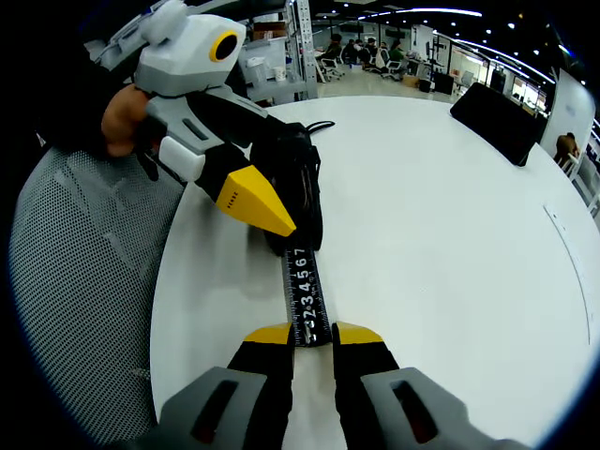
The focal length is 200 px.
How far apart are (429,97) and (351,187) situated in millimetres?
4087

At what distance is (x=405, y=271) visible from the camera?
0.144 meters

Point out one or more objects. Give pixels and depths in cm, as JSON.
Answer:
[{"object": "numbered blade", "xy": [305, 286], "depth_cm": 12.8}, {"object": "case", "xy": [298, 179], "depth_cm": 12.3}]

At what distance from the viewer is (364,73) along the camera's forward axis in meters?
3.718

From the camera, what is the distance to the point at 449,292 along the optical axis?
12.6 centimetres

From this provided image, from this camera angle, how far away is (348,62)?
3.716 meters

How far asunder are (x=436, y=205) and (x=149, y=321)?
0.335 m

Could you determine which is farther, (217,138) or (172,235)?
(172,235)

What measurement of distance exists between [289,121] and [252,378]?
0.384 meters

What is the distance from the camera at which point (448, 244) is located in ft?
0.498

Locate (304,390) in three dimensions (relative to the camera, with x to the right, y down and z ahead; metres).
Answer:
(-0.002, 0.106, 0.100)

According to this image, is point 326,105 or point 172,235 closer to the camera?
point 172,235

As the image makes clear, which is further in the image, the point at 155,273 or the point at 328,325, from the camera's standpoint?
the point at 155,273

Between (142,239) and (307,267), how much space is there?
0.198 m

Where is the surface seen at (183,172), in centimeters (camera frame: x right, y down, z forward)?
(-7.0, -3.3, 9.2)

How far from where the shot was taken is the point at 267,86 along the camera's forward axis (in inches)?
32.02

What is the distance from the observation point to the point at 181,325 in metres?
0.131

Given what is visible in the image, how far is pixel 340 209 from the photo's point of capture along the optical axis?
0.189 meters
